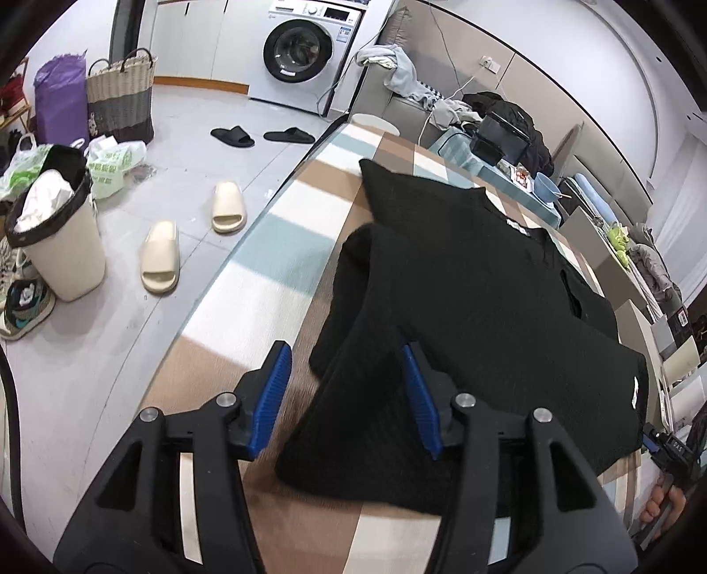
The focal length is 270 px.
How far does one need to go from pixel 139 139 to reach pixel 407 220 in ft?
5.25

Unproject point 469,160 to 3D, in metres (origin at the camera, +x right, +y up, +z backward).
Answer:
(0.602, 0.567, -1.122)

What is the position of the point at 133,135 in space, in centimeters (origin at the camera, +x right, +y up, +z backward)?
(-114.5, 77.1, -97.8)

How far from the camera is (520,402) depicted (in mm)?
183

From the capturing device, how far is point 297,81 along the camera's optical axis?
1.69m

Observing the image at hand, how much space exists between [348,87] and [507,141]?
1.26 meters

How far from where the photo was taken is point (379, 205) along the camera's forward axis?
311 mm

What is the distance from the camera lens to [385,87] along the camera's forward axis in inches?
58.15

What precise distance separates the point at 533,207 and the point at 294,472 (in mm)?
1517

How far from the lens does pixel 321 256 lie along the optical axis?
0.25 metres

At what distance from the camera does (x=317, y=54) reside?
4.960ft

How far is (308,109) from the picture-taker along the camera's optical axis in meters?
1.92

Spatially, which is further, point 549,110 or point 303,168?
point 549,110

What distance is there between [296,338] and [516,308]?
0.791 ft

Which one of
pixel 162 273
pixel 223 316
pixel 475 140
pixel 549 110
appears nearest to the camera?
pixel 223 316

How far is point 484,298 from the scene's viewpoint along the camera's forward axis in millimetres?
254

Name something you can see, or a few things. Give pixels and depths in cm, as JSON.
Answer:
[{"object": "checked bench", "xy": [283, 265], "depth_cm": 23.2}]

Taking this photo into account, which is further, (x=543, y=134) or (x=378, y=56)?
(x=543, y=134)
